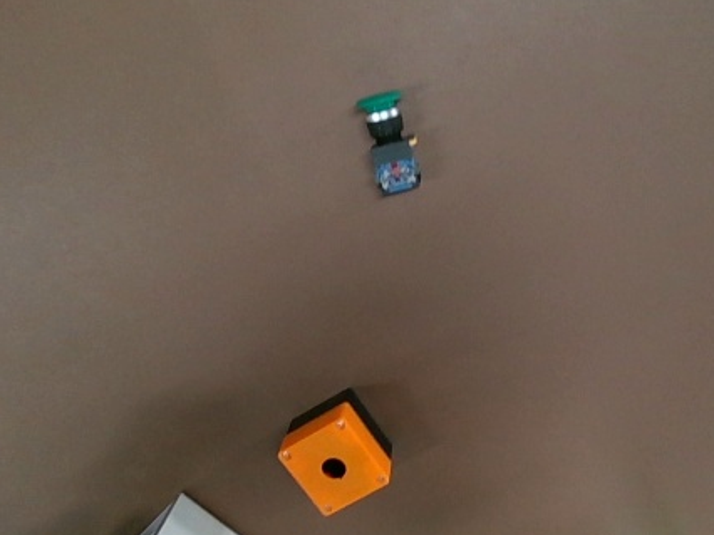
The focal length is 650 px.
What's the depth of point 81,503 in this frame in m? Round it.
0.69

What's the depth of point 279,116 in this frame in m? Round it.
0.56

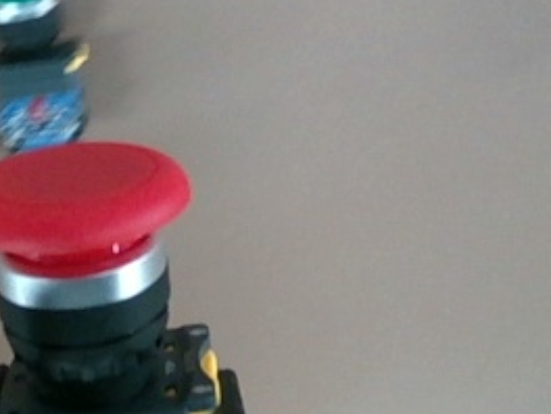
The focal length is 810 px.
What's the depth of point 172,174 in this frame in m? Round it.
0.14

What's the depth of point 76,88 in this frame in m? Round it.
0.33

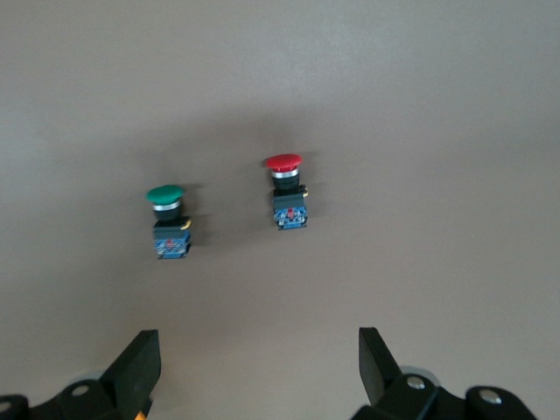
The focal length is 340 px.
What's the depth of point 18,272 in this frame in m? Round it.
0.42

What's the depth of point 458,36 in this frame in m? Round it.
0.34

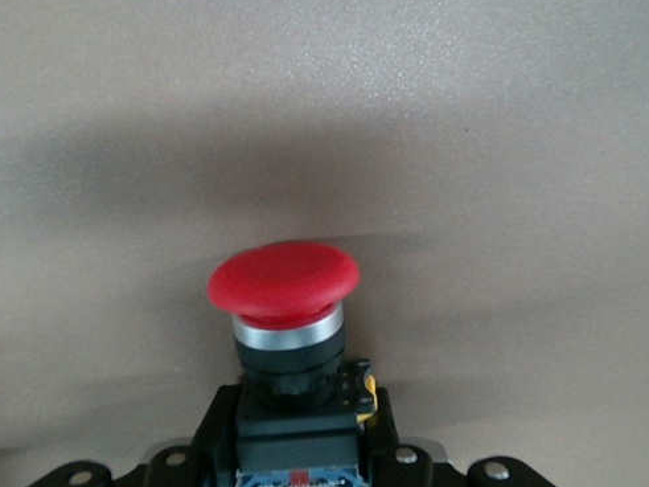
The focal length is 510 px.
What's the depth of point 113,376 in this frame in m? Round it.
0.16

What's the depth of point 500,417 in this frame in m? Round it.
0.17

